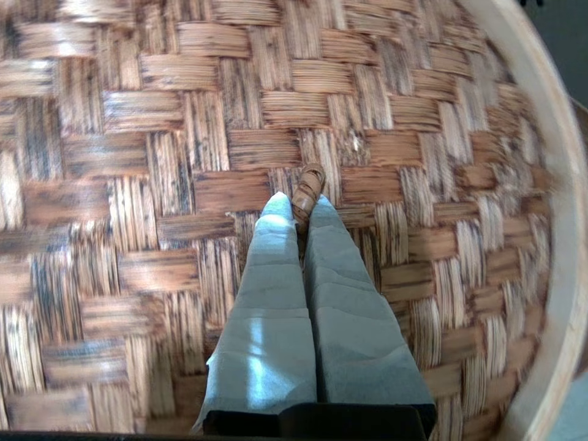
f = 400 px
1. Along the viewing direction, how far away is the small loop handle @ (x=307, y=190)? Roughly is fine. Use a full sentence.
From the viewpoint of this photo, the small loop handle @ (x=307, y=190) is 0.15 m away.
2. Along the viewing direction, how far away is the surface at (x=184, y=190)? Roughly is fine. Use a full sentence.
From the viewpoint of this photo, the surface at (x=184, y=190) is 0.14 m away.
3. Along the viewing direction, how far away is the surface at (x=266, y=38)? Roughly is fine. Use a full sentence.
From the viewpoint of this photo, the surface at (x=266, y=38) is 0.15 m away.
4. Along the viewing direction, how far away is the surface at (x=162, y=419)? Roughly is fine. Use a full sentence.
From the viewpoint of this photo, the surface at (x=162, y=419) is 0.13 m away.
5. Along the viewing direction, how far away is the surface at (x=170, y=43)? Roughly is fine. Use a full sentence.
From the viewpoint of this photo, the surface at (x=170, y=43) is 0.14 m away.
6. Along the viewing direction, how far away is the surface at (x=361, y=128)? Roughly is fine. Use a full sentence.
From the viewpoint of this photo, the surface at (x=361, y=128) is 0.17 m away.
